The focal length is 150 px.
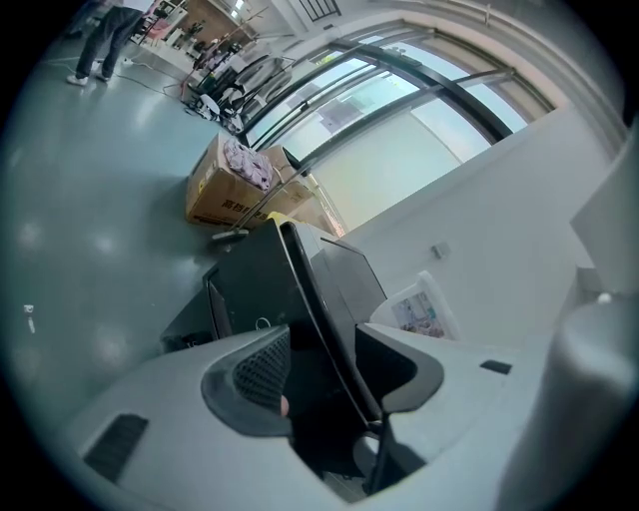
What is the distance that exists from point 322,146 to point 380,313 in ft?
5.433

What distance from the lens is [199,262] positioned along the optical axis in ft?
2.510

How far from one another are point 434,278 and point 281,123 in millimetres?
2356

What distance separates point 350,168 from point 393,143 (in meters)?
0.474

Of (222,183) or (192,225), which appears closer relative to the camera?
(222,183)

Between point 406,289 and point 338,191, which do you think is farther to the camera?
point 338,191

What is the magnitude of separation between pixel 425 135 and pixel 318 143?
42.44 inches

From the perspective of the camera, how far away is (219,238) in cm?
81.3

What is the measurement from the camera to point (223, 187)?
2.359 ft

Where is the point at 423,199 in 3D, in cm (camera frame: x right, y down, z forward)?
(59.2, -31.2, 74.7)

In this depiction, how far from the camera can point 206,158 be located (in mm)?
738

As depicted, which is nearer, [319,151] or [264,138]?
[319,151]

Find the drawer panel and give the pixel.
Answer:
(215, 304)

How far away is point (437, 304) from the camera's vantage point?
5.37 inches

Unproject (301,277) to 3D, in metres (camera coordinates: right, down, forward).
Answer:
(-0.016, 0.019, 0.114)

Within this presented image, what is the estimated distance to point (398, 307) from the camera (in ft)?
0.521

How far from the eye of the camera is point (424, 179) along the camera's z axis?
39.63 inches

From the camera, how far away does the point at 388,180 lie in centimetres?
113.1
